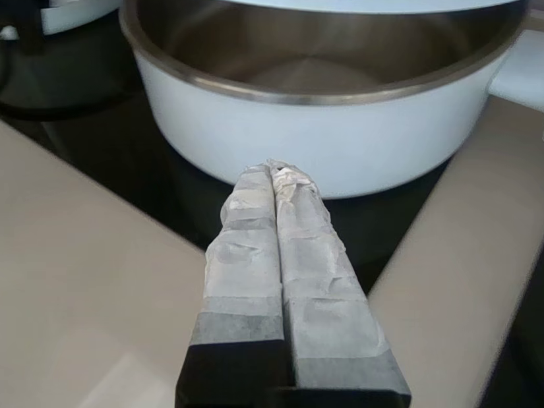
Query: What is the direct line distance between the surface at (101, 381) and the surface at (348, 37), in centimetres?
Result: 39.4 centimetres
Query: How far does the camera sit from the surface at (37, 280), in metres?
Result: 0.306 metres
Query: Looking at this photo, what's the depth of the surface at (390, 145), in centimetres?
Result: 30.0 centimetres
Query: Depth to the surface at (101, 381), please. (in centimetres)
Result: 26.2 centimetres
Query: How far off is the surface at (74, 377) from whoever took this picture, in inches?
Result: 10.4 inches
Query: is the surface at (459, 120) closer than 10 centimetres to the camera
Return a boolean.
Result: False
